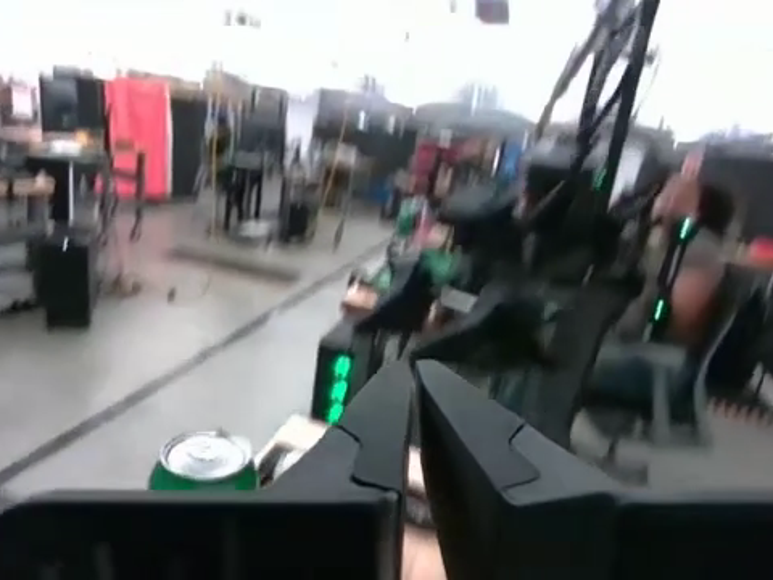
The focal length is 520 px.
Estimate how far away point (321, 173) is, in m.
5.572
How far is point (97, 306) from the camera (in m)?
3.653
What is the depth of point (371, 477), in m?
0.060
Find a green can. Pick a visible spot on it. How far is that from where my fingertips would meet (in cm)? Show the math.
Where the fingertips would meet: pixel (415, 385), depth ≈ 11.0 cm
Green can: pixel (205, 461), depth ≈ 32.1 cm
Forward = object depth − fingertip depth = 32.1 − 11.0 = 21.1 cm
Right of the fingertips ≈ -11.0 cm
Down from the fingertips ≈ 8.4 cm
Total distance = √(forward² + right² + down²) = √(21.1² + (-11.0)² + 8.4²) = 25.2 cm
